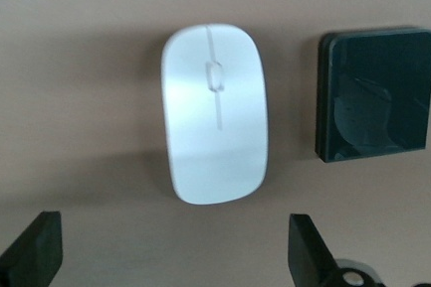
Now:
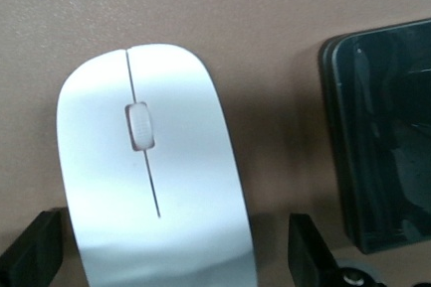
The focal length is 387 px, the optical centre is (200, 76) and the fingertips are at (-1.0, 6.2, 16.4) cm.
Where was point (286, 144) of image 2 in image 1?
[289, 93]
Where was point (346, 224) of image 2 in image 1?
[317, 145]
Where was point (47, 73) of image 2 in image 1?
[147, 31]
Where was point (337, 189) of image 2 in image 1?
[316, 124]
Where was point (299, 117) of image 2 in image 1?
[300, 78]
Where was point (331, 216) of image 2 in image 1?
[309, 140]
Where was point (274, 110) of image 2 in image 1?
[286, 72]
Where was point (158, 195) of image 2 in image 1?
[222, 118]
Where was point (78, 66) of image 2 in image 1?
[173, 30]
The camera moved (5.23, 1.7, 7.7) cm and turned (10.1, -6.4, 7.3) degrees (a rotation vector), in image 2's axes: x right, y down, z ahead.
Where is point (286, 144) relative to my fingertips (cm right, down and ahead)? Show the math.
Same point in image 1: (289, 93)
Lens distortion: small
Without the rotation = (289, 93) rotated by (-10.1, 6.4, -7.3) degrees = (344, 149)
Shift in x = 344 - 286 = 58 px
Pixels from centre = 344 - 200 = 144 px
Depth = (focal length * move right - pixels from centre * move ahead) / shift = (387 * 5.23 - 144 * 7.7) / 58 = (2024.01 - 1108.8) / 58 = 915.21 / 58 = 15.8 cm
Right of the camera = (x - centre x) * depth / focal length = (286 - 200) * 15.8 / 387 = 3.5 cm
Down from the camera = (y - centre y) * depth / focal length = (144 - 76) * 15.8 / 387 = 2.8 cm
From the fingertips = (right, down, depth) - fingertips = (3.5, 2.8, 15.8) - (-1.0, 6.2, 16.4) = (4.5, -3.4, -0.6) cm
Between the fingers? no
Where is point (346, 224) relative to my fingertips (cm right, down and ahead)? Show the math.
Same point in image 1: (317, 145)
Lens distortion: small
Without the rotation = (317, 145) rotated by (-10.1, 6.4, -7.3) degrees = (386, 203)
Shift in x = 386 - 346 = 40 px
Pixels from centre = 386 - 200 = 186 px
Depth = (focal length * move right - pixels from centre * move ahead) / shift = (387 * 5.23 - 186 * 7.7) / 40 = (2024.01 - 1432.2) / 40 = 591.81 / 40 = 14.8 cm
Right of the camera = (x - centre x) * depth / focal length = (346 - 200) * 14.8 / 387 = 5.6 cm
Down from the camera = (y - centre y) * depth / focal length = (224 - 76) * 14.8 / 387 = 5.7 cm
From the fingertips = (right, down, depth) - fingertips = (5.6, 5.7, 14.8) - (-1.0, 6.2, 16.4) = (6.6, -0.5, -1.6) cm
Between the fingers? no
